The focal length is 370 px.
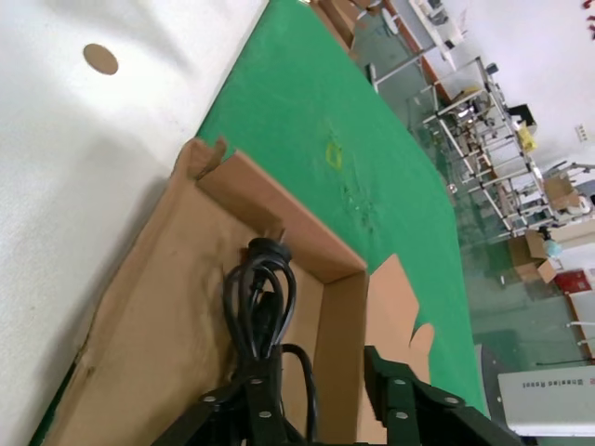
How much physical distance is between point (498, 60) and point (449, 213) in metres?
4.413

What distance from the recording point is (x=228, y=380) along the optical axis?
0.260 meters

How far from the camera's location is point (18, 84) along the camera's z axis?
9.09 inches

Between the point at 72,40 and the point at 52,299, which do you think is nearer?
the point at 52,299

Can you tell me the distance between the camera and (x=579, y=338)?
552.9cm

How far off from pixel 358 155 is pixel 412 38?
15.708 ft

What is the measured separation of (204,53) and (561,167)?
5.761 meters

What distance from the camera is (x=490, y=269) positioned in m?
3.892

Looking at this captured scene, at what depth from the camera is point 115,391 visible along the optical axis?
0.204 m

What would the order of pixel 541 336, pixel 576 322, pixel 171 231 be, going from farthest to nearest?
pixel 576 322 → pixel 541 336 → pixel 171 231

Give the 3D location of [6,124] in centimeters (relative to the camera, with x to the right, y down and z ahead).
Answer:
(-17.7, -6.1, 21.7)

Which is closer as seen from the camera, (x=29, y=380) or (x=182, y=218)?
(x=29, y=380)

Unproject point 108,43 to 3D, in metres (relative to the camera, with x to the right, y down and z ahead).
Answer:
(-0.156, -0.149, 0.295)

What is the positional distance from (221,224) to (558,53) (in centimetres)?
514.4

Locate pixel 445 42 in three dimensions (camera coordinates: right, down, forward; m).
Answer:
(1.089, -1.364, 2.687)

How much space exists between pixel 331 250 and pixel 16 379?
0.797 ft

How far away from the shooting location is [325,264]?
0.360 meters

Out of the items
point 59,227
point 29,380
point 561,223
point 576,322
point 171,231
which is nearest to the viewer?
point 29,380

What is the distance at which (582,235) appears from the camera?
205.20 inches

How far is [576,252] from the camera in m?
5.356

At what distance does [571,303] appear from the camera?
5.792m

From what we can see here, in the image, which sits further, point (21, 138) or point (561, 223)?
point (561, 223)

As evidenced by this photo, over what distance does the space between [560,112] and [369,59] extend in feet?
8.683
